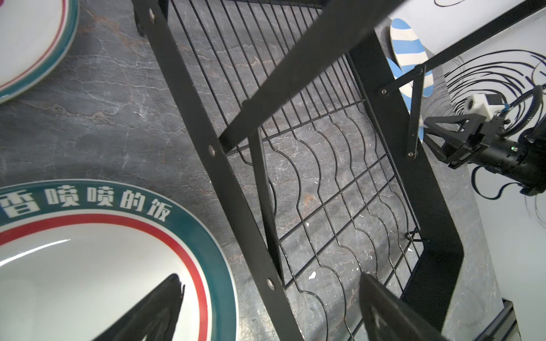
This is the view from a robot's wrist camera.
How far is the teal-red rim plate at (x=88, y=266) beyond where the jaws currently end, along the gripper axis? I need it in mm. Answer in a sentence.
Along where the gripper points, the separation between its tips and the teal-red rim plate at (x=88, y=266) is 24 millimetres.
Quick one: is the teal-red rim plate at (x=88, y=266) leftward of the tool tip?
yes
